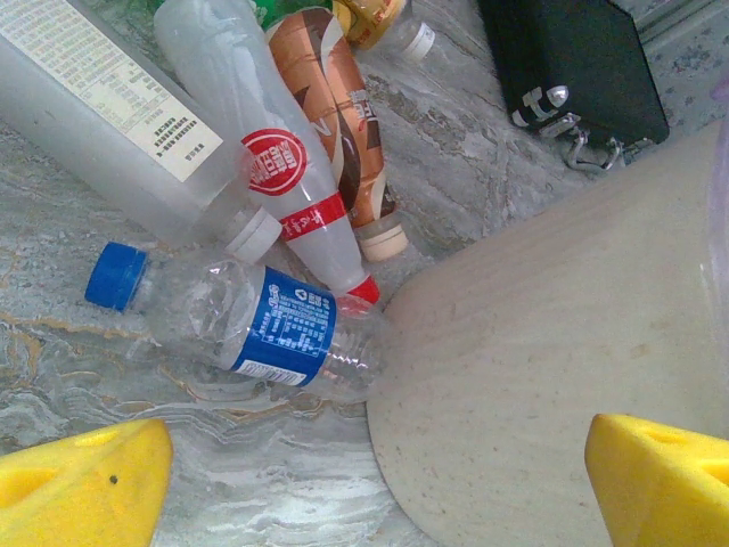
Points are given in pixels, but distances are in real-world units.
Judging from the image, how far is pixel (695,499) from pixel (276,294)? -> 184 mm
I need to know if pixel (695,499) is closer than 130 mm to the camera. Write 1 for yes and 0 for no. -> 1
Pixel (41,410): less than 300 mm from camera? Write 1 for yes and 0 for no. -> 1
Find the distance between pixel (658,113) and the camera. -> 606 mm
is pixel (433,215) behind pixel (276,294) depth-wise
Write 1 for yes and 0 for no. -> 1
